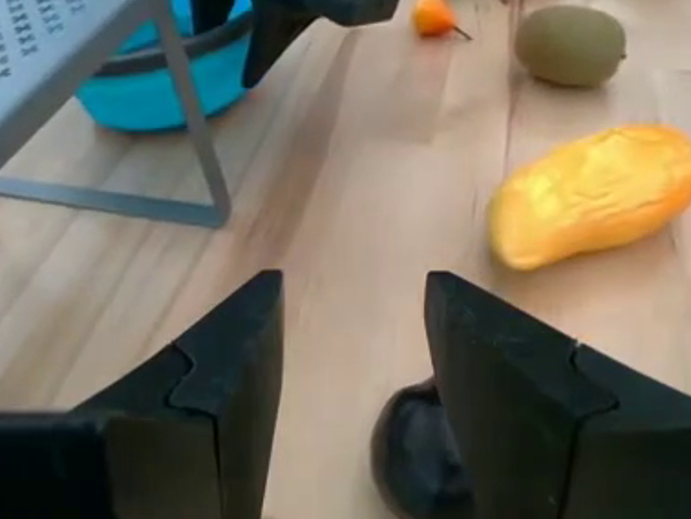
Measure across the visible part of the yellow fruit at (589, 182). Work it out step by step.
Physical span ≈ 5.5 cm
Edges: (576, 142), (611, 248)
Apparent span = √((611 − 576)² + (248 − 142)²) = 112 px
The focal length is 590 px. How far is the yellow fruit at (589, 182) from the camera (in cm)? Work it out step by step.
Distance from the camera = focal length × physical span / apparent span = 590 × 5.5 / 112 = 29.0 cm
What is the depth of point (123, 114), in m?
0.41
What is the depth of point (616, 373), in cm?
6.7
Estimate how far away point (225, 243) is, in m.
0.35
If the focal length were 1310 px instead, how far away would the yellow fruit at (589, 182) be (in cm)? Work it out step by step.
Distance from the camera = focal length × physical span / apparent span = 1310 × 5.5 / 112 = 64.3 cm
